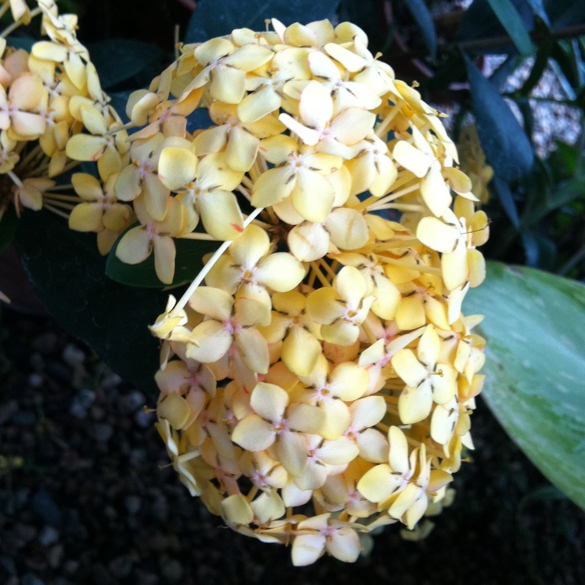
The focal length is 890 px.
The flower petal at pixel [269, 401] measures 0.9 centimeters across.
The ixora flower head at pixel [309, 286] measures 8.7 centimeters across.
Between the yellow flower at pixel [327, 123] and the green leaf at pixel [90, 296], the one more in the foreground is the yellow flower.
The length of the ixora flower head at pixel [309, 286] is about 14.3 centimeters.
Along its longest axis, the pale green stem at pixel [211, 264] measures 3.4 centimeters.
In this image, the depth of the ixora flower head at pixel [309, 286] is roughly 24.7 centimeters.
